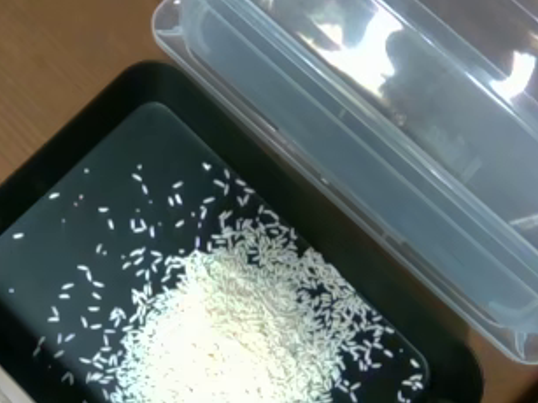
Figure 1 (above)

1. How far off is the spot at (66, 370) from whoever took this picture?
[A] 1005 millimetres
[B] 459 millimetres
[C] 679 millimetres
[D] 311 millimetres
D
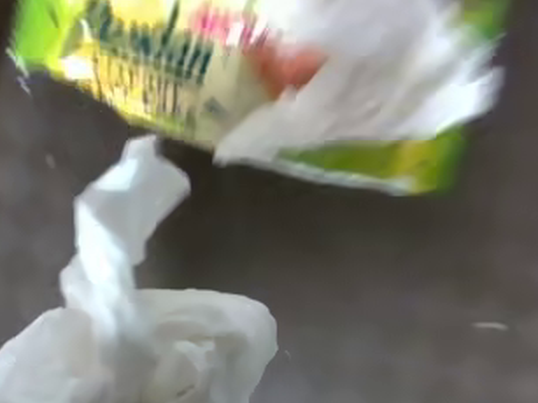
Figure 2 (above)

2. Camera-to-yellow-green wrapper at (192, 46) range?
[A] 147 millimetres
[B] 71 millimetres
A
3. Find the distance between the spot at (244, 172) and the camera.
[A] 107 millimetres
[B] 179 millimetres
B
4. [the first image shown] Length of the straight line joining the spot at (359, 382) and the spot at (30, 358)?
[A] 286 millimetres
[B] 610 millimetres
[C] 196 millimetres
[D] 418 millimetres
C
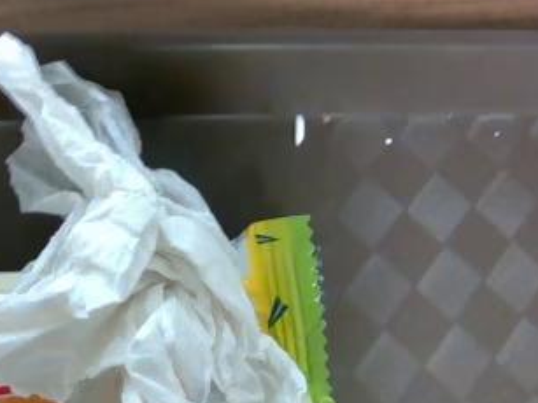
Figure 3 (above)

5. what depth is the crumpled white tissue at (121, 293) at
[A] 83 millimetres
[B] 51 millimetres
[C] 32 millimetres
A
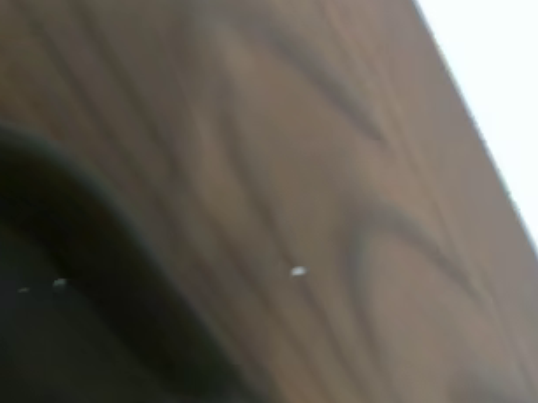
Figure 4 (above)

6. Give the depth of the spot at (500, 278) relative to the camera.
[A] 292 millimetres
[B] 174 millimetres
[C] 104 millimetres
A
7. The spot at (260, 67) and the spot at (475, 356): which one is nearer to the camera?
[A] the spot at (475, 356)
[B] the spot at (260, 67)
B
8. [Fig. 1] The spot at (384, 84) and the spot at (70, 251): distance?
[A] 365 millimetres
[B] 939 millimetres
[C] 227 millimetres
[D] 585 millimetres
C
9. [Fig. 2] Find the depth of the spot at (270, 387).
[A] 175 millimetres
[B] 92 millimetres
A
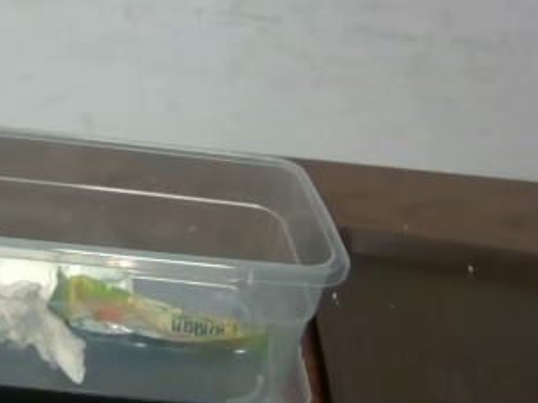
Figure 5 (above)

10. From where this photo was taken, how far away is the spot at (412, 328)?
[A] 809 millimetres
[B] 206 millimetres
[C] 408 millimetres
C
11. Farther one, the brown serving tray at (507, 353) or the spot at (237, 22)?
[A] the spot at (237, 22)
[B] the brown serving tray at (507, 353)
A
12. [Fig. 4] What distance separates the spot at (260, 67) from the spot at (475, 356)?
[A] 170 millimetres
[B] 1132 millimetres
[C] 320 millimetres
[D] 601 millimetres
A
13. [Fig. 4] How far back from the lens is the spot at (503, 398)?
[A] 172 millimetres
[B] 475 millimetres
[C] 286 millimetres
C
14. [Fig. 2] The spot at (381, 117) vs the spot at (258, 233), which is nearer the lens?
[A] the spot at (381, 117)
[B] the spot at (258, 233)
A
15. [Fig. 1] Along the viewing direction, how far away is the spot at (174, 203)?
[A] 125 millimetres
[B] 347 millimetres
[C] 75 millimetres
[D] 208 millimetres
B
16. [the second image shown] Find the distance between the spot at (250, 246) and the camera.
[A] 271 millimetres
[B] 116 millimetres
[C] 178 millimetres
C
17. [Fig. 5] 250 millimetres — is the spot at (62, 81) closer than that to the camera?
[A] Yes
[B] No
B
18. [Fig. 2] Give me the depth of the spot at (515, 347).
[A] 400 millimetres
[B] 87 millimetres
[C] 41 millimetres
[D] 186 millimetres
D
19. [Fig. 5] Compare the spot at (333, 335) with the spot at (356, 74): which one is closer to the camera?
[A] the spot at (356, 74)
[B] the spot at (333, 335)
B
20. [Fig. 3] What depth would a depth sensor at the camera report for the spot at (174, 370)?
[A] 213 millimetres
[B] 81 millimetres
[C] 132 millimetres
B
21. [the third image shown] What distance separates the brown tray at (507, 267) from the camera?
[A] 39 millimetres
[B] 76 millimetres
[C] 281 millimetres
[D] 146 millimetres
D
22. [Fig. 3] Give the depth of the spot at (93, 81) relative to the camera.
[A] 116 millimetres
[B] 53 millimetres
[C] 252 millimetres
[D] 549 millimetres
A
